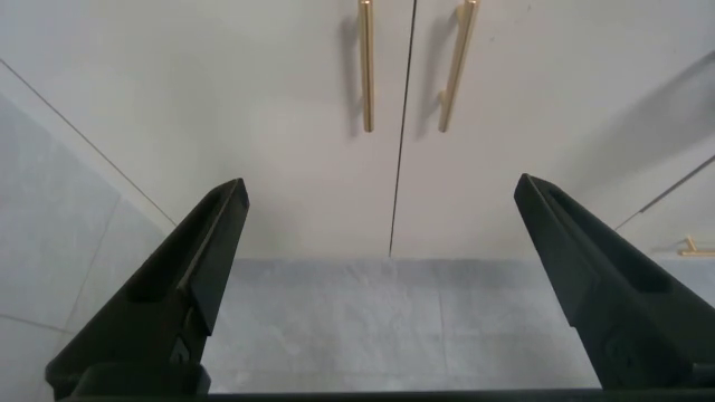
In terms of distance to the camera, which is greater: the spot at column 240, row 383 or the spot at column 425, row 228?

spot at column 240, row 383

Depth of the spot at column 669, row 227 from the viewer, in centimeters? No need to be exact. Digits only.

65

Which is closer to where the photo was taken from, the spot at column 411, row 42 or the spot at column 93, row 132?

spot at column 411, row 42

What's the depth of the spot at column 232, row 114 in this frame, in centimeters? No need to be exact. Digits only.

41

